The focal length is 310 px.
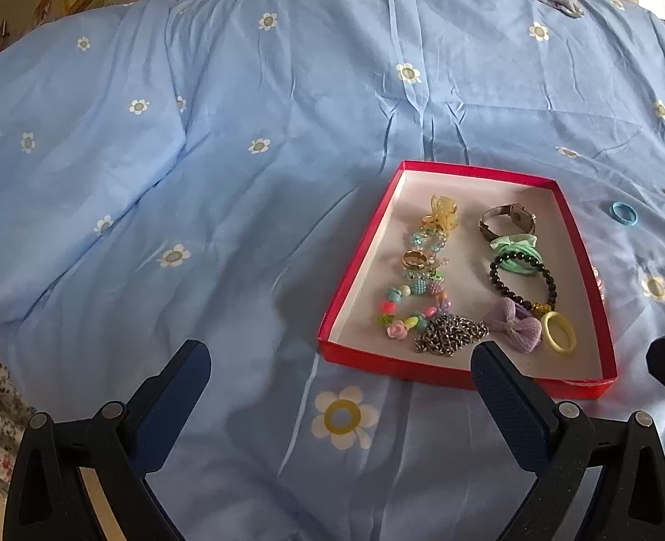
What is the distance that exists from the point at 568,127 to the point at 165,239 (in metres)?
0.720

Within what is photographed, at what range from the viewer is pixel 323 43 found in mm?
503

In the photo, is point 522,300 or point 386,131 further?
point 386,131

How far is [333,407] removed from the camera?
0.660 feet

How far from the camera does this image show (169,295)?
333mm

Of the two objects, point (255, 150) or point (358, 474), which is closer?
point (358, 474)

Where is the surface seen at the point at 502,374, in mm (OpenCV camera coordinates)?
(53, 34, 85)

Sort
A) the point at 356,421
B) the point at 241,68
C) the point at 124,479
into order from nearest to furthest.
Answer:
the point at 124,479 < the point at 356,421 < the point at 241,68

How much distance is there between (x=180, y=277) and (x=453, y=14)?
67.4 cm

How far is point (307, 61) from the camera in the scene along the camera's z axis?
52.8cm

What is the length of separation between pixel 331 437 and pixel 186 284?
0.248 metres

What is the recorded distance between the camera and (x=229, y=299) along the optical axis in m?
0.308

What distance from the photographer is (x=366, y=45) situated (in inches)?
18.90

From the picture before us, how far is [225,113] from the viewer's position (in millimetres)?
622

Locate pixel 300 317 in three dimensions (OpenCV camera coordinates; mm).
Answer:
(-27, 40, 261)

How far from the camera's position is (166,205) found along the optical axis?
502 mm

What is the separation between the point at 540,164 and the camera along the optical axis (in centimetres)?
36.2

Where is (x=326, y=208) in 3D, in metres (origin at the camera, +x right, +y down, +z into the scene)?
(-0.008, -0.077, 0.388)

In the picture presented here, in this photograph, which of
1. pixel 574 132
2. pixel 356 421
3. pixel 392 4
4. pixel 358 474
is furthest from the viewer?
pixel 392 4

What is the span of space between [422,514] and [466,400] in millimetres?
80

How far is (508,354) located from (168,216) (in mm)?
512

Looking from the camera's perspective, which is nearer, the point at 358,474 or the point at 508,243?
the point at 358,474

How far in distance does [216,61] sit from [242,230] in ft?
1.630
